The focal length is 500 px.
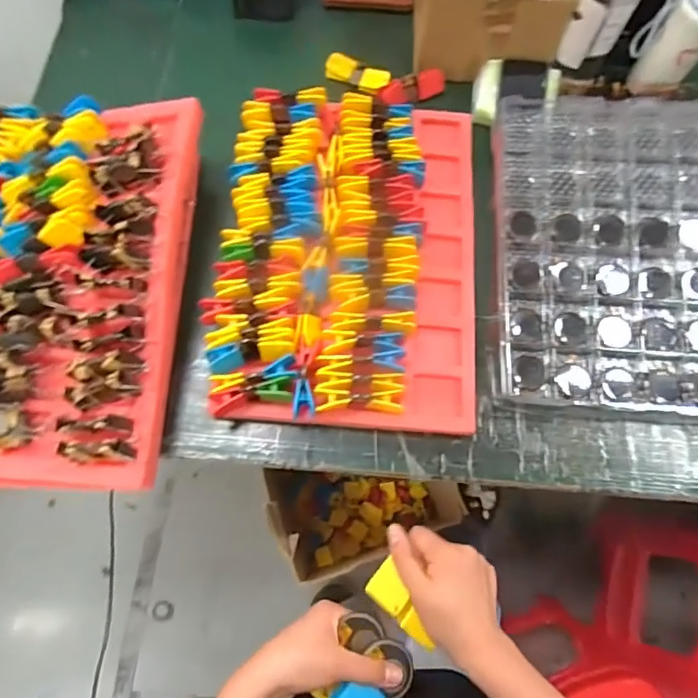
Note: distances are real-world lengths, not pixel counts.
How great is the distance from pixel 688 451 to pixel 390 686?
19.14 inches

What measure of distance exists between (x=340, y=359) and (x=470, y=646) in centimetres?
32.5

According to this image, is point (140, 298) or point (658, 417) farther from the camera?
point (658, 417)

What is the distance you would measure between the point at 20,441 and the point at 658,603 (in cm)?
148.2

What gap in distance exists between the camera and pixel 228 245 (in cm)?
66.2

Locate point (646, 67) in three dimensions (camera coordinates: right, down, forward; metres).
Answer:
(0.470, -0.446, 0.798)

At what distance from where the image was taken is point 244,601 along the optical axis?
133.0cm

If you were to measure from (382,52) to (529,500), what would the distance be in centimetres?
110.8

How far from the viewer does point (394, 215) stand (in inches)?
27.09

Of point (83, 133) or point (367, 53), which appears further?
point (367, 53)

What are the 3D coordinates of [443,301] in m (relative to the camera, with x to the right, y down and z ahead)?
(0.129, -0.065, 0.686)

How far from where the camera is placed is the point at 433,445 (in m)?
0.64

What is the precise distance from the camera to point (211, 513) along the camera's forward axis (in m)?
1.35

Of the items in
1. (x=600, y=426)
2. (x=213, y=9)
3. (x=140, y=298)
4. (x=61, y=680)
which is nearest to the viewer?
(x=140, y=298)

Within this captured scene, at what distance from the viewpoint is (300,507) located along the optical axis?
1254 mm

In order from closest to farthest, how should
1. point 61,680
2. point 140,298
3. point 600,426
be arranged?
point 140,298 < point 600,426 < point 61,680

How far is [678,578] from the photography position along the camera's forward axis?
127.1 cm

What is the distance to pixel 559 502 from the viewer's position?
1298mm

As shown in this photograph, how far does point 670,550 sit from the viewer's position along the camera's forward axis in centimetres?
106.1

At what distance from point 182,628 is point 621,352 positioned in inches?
47.64

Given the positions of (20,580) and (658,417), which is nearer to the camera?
(658,417)

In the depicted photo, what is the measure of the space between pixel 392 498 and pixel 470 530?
20.5cm

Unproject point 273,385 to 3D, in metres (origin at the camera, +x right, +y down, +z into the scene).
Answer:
(-0.092, 0.045, 0.612)
